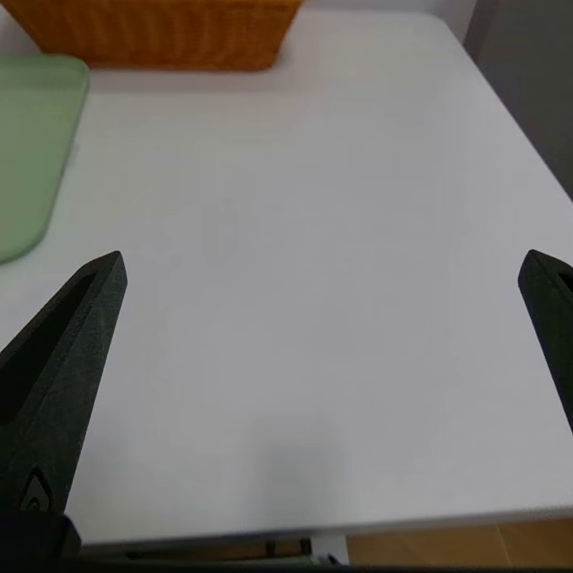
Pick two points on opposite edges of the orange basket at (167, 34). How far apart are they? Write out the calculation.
Real size ≈ 23.3 cm
Edge pixels: (29, 35), (284, 35)
Size in the image = 284 - 29 = 255 px
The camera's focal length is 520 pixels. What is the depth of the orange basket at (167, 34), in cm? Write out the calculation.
Depth = focal length * real size / size in the image = 520 * 23.3 / 255 = 47.5 cm
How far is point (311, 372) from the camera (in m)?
0.29
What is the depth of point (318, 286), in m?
0.33
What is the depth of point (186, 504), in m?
0.24
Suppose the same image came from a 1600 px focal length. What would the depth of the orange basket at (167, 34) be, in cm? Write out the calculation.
Depth = focal length * real size / size in the image = 1600 * 23.3 / 255 = 146.2 cm
